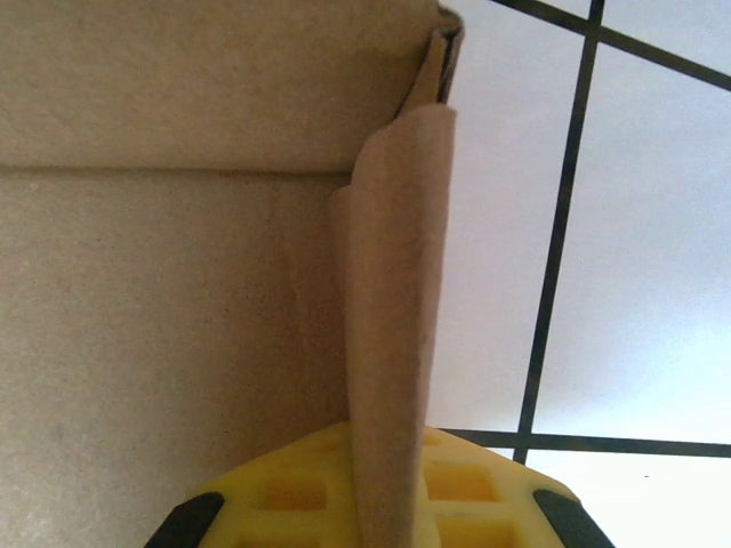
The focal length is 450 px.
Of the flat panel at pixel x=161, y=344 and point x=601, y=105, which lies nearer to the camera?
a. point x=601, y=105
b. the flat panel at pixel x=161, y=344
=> b.
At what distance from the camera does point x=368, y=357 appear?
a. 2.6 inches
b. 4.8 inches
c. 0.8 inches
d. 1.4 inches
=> a.
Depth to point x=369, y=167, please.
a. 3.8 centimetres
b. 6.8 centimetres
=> b.
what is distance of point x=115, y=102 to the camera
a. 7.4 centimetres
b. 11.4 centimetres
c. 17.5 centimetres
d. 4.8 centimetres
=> a.
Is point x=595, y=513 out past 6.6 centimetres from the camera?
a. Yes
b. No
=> a.
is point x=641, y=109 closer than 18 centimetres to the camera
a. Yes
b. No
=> a.
